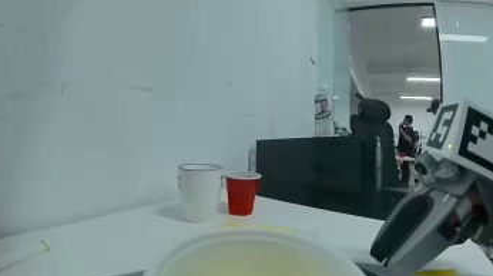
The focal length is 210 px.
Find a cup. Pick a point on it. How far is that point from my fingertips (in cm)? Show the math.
Where the fingertips would meet: at (282, 264), depth ≈ 11.0 cm
Cup: at (198, 181), depth ≈ 33.6 cm
Forward = object depth − fingertip depth = 33.6 − 11.0 = 22.6 cm
Right of the fingertips ≈ -12.0 cm
Down from the fingertips ≈ -2.8 cm
Total distance = √(forward² + right² + down²) = √(22.6² + (-12.0)² + (-2.8)²) = 25.7 cm
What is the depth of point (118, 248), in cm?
23.8
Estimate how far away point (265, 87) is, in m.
0.80
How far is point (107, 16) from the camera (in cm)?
29.0
